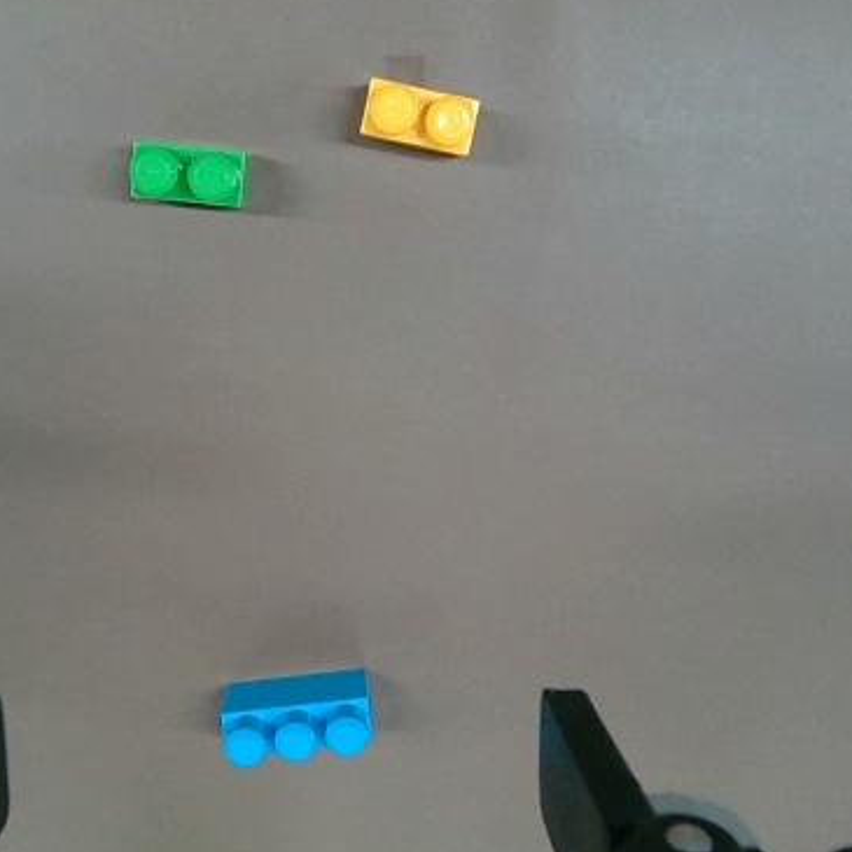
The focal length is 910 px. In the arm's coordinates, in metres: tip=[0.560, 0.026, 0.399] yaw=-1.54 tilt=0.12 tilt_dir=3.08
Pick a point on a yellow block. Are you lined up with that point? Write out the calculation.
Yellow block: pixel (402, 113)
Where the gripper would land: (324, 334)
Gap right in the image ≈ 0.047 m
Gap up in the image ≈ 0.130 m
Image right, in the arm's axes = (cos(yaw), sin(yaw)) = (cos(-1.54), sin(-1.54)) = (0.031, -1.000)
Image up, in the arm's axes = (-sin(yaw), cos(yaw)) = (1.000, 0.031)
Move = gap right · image right + gap up · image up = 0.047 · (0.031, -1.000) + 0.130 · (1.000, 0.031) = (0.131, -0.043) m
New position = tip + move = (0.560, 0.026) + (0.131, -0.043) = (0.691, -0.017) m
Distance to move = √(0.131² + (-0.043)²) = 0.138 m
Lined up (within 0.02 m)? 0.138 ≥ 0.02, so no
